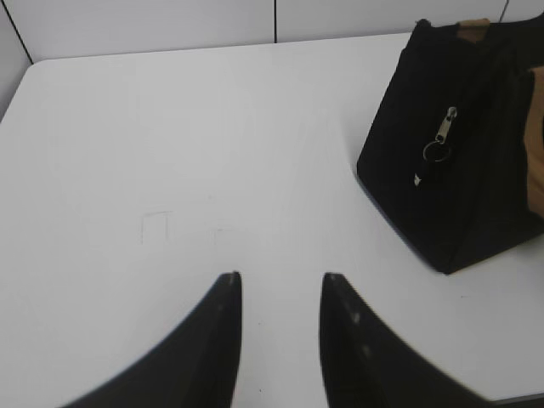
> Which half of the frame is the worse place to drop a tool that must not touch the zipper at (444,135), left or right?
Right.
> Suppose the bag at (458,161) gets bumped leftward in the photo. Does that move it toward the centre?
Yes.
